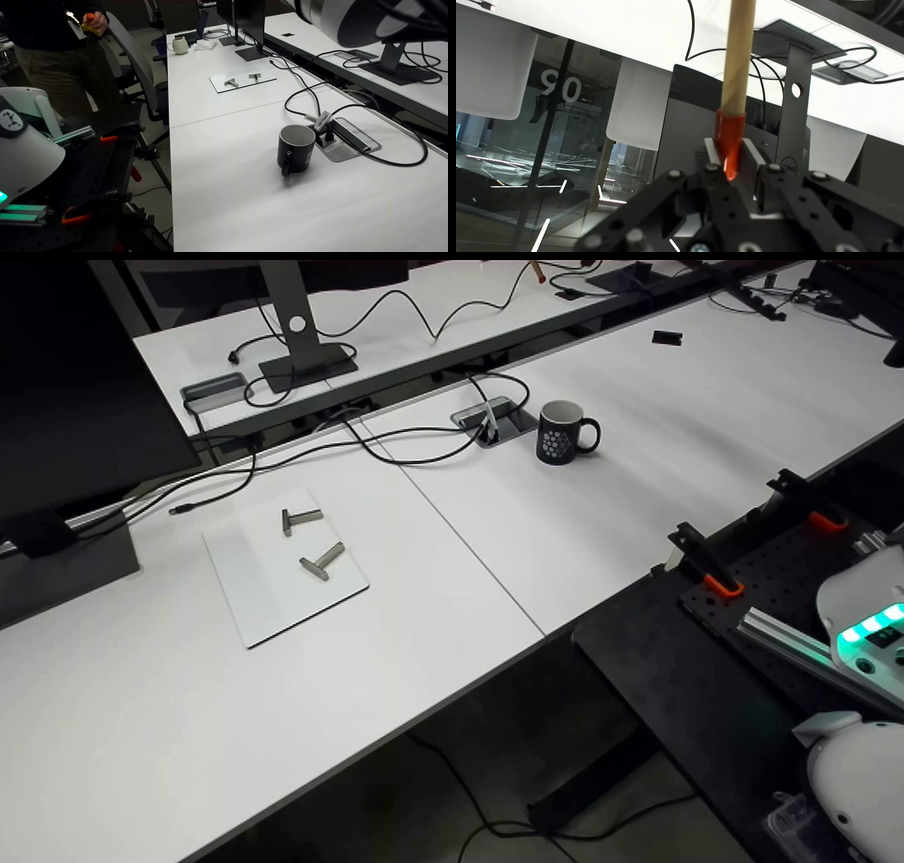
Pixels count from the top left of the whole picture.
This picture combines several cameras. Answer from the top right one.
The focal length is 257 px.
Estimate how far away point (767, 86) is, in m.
1.06
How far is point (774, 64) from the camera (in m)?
0.82
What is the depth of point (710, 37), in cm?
74.8
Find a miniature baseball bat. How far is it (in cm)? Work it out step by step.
Location: (736, 80)
Edge pixels: (722, 88), (746, 91)
Size in the image = √((746 - 722)² + (91 - 88)²) = 24 px
Physical size ≈ 1.5 cm
Depth = focal length · physical size / size in the image = 257 · 1.5 / 24 = 16.1 cm
